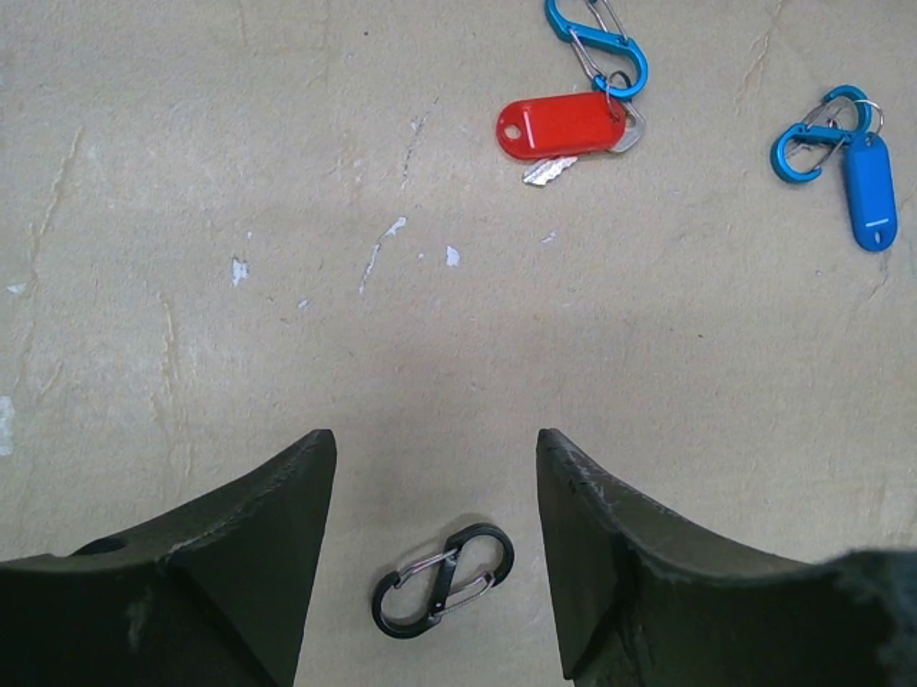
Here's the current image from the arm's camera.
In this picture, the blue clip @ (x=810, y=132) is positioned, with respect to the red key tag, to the right.
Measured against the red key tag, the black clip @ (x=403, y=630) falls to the left in the image.
